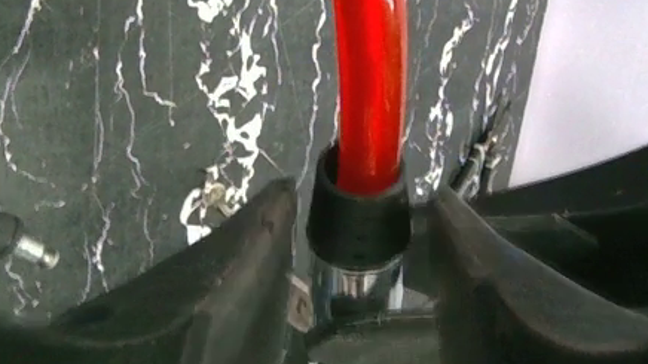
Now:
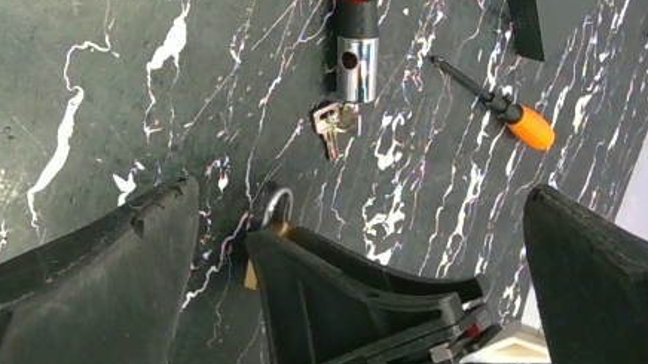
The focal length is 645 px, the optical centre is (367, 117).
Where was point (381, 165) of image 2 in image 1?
[205, 16]
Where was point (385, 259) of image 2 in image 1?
[255, 129]
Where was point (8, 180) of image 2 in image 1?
out of view
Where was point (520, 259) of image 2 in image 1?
[442, 73]
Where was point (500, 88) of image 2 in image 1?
out of view
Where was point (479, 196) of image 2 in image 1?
hidden
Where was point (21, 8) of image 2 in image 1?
out of view
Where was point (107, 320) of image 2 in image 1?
on the gripper
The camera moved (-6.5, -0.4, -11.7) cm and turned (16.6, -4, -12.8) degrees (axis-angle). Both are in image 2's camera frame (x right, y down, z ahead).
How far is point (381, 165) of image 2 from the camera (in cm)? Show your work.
Same point in image 1: (205, 16)
Lens distortion: small
With the camera's turn undone = (205, 16) rotated by (-16.6, 4, 12.8) degrees = (258, 175)
Parallax in x = 258 - 381 = -123 px
Pixels from centre = 258 - 367 = -109 px
Depth = (focal length * move right - pixels from centre * move ahead) / parallax = (645 * (-6.5) - (-109) * (-11.7)) / (-123) = (-4192.5 - 1275.3) / (-123) = -5467.8 / (-123) = 44.5 cm
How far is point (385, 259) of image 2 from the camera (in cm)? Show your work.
Same point in image 1: (255, 129)
Lens distortion: small
With the camera's turn undone = (255, 129) rotated by (-16.6, 4, 12.8) degrees = (276, 298)
Parallax in x = 276 - 385 = -109 px
Pixels from centre = 276 - 367 = -91 px
Depth = (focal length * move right - pixels from centre * move ahead) / parallax = (645 * (-6.5) - (-91) * (-11.7)) / (-109) = (-4192.5 - 1064.7) / (-109) = -5257.2 / (-109) = 48.2 cm
